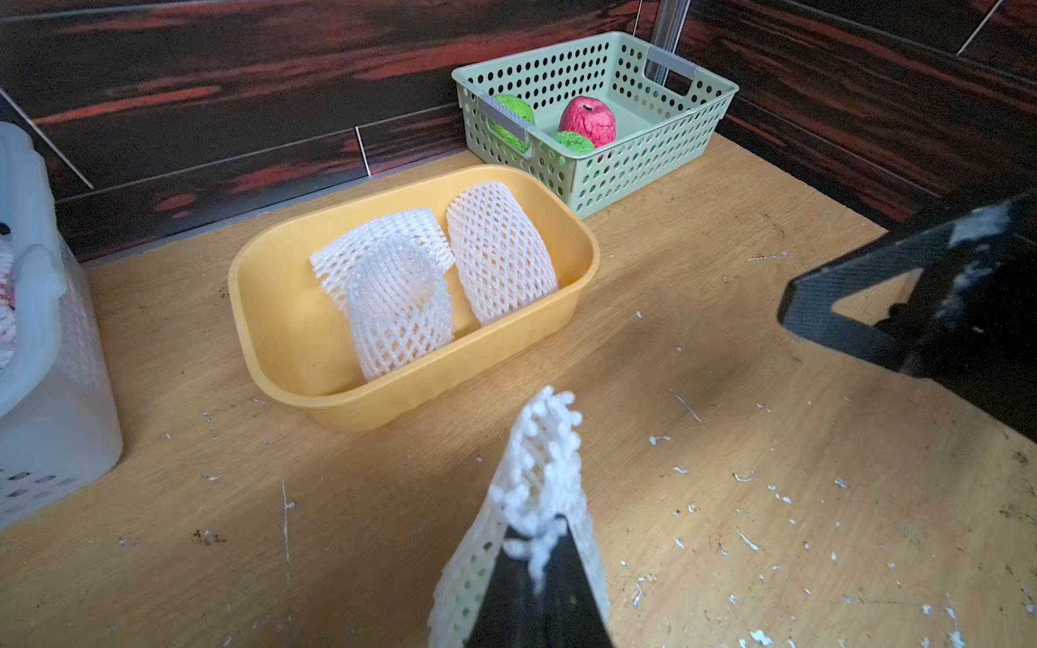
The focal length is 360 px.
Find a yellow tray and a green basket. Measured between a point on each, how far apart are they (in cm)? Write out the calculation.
Yellow tray: at (293, 327), depth ≈ 28.9 cm
Green basket: at (653, 106), depth ≈ 52.0 cm
Difference in the image plane ≈ 46.9 cm
Depth difference = 52.0 - 28.9 = 23.1 cm
Total distance = √(difference in the image plane² + depth difference²) = √(46.9² + 23.1²) = 52.3 cm
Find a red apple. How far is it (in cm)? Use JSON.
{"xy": [588, 117], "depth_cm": 39.3}
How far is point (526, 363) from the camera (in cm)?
29.2
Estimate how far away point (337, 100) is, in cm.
37.1
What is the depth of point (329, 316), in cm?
30.0
